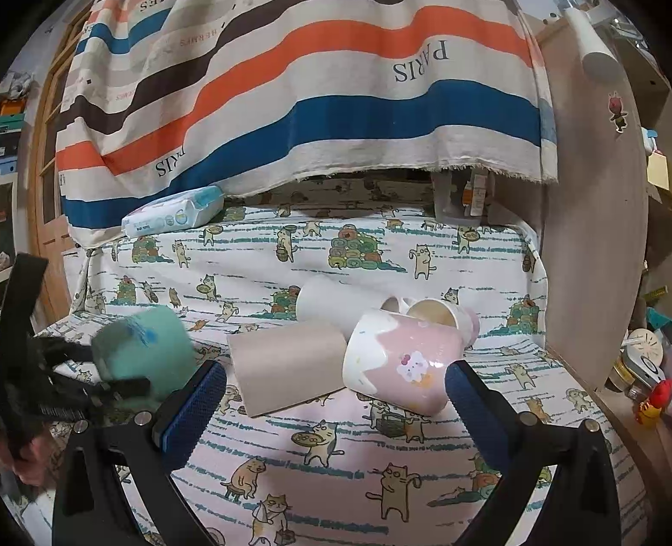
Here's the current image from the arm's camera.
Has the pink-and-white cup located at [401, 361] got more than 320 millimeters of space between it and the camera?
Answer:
no
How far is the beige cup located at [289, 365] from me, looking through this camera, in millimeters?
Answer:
209 millimeters
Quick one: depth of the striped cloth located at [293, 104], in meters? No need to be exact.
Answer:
0.31 meters
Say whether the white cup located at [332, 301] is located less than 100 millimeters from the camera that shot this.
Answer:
no
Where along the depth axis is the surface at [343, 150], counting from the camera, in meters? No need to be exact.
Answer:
0.32 meters
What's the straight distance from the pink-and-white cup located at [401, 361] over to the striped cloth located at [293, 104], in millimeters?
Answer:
348 millimeters
